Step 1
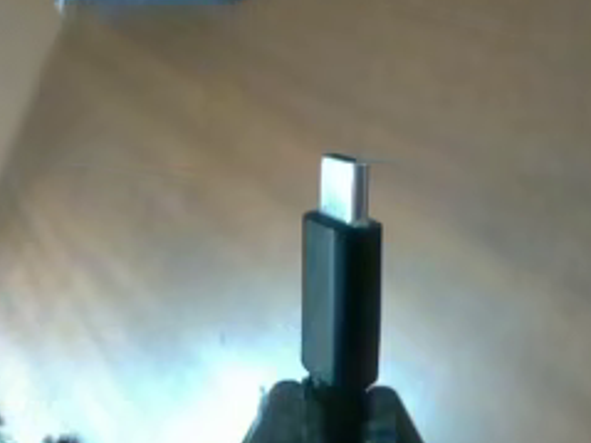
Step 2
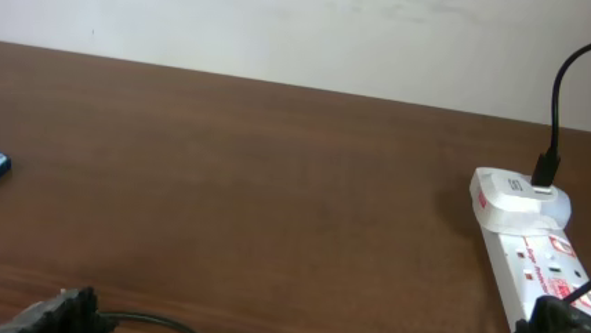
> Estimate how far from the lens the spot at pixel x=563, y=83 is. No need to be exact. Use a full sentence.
From the viewpoint of this photo, the spot at pixel x=563, y=83 is 57 centimetres away.
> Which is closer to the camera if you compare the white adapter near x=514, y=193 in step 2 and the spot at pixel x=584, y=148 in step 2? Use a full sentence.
Looking at the white adapter near x=514, y=193 in step 2 and the spot at pixel x=584, y=148 in step 2, what sits nearer the lens is the white adapter near x=514, y=193 in step 2.
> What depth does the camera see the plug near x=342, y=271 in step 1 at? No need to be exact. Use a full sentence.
The picture puts the plug near x=342, y=271 in step 1 at a depth of 9 centimetres.
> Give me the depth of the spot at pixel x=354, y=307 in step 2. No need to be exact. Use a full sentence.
The picture puts the spot at pixel x=354, y=307 in step 2 at a depth of 31 centimetres.
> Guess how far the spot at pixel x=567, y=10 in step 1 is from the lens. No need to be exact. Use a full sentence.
The picture puts the spot at pixel x=567, y=10 in step 1 at a depth of 41 centimetres.
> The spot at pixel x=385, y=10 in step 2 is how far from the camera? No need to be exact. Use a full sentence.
The depth of the spot at pixel x=385, y=10 in step 2 is 56 centimetres.
